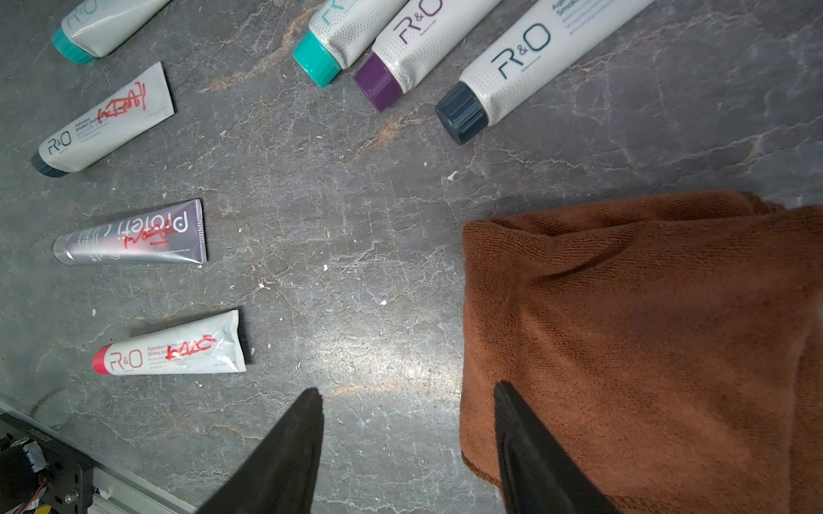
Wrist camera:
In order to align with the brown cloth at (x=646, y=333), should the arm translate left or right?
Right
How far does the hand have to reach forward to get level with the brown cloth?
About 1.9in
